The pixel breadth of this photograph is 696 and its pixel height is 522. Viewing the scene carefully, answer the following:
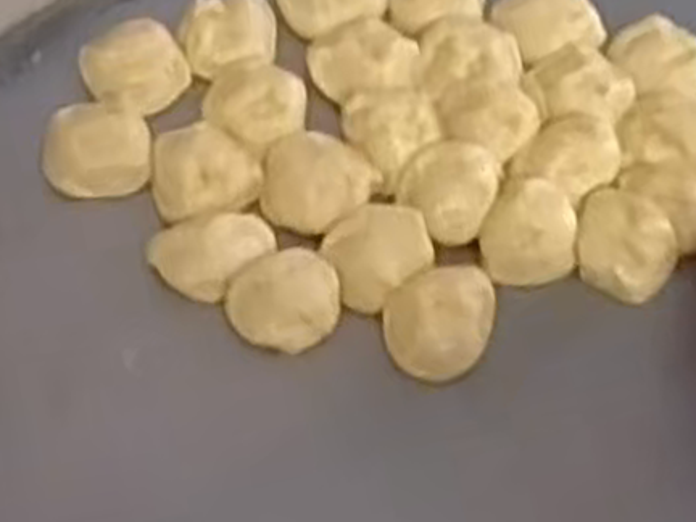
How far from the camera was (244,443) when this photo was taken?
0.591m

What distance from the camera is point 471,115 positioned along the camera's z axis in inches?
25.83

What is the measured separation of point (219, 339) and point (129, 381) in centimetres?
4.7

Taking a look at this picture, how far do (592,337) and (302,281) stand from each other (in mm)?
142

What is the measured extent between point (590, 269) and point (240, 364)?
0.173 meters

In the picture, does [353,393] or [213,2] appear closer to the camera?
[353,393]

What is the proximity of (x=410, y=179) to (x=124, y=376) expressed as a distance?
168 mm

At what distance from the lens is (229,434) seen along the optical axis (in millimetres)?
593

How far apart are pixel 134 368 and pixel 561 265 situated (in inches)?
8.25

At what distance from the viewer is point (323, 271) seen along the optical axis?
0.610 metres

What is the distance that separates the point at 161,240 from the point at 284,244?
61 millimetres

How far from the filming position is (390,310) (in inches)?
24.04

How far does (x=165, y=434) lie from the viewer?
1.944ft

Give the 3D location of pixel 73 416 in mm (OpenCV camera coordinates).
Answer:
(-127, 72, 593)

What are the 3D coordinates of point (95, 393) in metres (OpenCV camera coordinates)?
(-0.118, 0.062, 0.599)

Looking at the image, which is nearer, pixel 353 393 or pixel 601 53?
pixel 353 393

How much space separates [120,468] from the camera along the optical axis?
1.916 feet

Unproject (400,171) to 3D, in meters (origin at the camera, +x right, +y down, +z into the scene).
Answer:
(0.025, -0.044, 0.642)

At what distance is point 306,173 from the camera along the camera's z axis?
2.085 feet

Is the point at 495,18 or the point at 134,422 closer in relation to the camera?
the point at 134,422

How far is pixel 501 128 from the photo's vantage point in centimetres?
65.2
